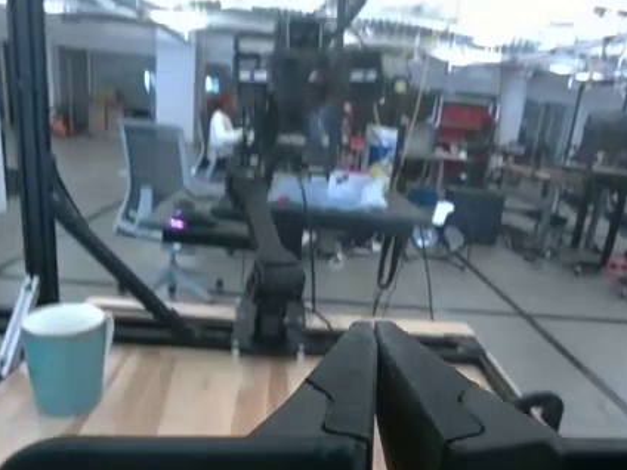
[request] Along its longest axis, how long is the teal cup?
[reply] In the real world, the longest dimension of the teal cup is about 14.1 cm.
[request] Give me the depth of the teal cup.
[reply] Along the camera's viewing axis, the teal cup is 57.4 cm out.
